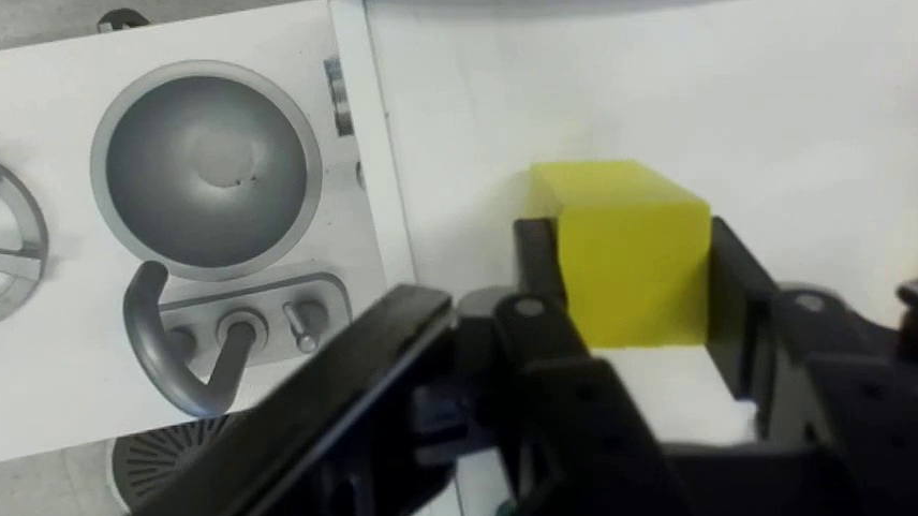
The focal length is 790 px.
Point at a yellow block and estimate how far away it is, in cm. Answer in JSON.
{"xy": [631, 218], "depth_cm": 15.6}
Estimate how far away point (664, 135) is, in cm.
22.7
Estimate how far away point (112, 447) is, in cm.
108.2
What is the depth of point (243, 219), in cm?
62.3
